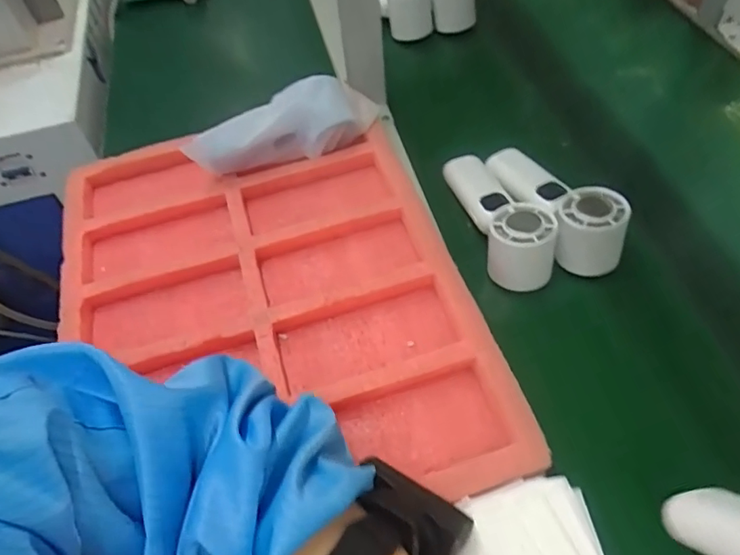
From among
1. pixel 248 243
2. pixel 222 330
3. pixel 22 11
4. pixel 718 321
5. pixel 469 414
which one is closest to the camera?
pixel 469 414

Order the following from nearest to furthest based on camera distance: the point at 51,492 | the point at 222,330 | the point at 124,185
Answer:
the point at 51,492, the point at 222,330, the point at 124,185

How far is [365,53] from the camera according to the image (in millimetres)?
1076

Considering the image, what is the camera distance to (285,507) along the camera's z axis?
0.266m

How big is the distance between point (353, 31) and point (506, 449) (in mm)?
837

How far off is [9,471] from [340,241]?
0.328m

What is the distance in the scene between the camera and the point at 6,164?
62.0 cm

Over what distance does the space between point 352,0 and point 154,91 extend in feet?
1.387

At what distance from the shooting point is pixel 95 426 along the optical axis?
0.894ft

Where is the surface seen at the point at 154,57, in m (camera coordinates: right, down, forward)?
(-0.371, -0.378, 0.910)

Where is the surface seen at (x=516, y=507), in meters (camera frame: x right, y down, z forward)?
(0.088, 0.139, 0.326)

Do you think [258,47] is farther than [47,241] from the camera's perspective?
Yes

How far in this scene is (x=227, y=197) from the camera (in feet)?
1.718

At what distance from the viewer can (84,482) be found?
0.763ft

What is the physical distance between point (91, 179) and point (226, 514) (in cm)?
41.3

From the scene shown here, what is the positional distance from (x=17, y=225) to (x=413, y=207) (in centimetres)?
56.1

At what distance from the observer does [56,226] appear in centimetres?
71.6

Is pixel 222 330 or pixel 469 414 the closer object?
pixel 469 414

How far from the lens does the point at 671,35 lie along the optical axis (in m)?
0.725

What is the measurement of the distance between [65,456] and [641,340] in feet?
2.863

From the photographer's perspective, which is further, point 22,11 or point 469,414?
point 22,11

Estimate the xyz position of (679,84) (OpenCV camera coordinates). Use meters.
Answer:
(0.430, -0.269, 0.761)

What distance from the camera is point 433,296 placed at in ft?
1.492
